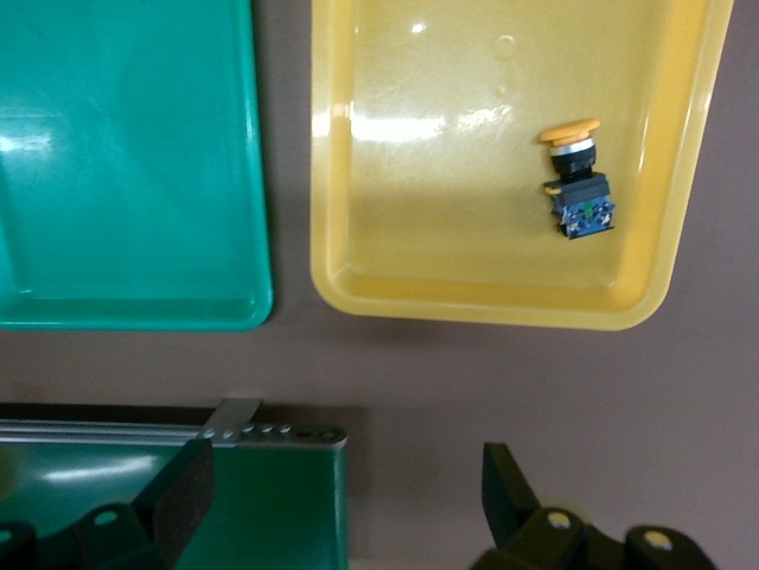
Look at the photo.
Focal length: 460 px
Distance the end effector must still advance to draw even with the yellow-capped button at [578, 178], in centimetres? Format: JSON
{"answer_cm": 17.0}
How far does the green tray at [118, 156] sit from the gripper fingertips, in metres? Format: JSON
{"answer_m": 0.321}
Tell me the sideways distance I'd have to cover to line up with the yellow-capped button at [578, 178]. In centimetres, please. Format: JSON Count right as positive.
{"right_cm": 15.0}
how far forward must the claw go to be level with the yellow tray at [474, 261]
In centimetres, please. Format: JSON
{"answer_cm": 20.8}
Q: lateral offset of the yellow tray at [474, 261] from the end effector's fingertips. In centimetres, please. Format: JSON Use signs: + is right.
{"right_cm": 8.6}
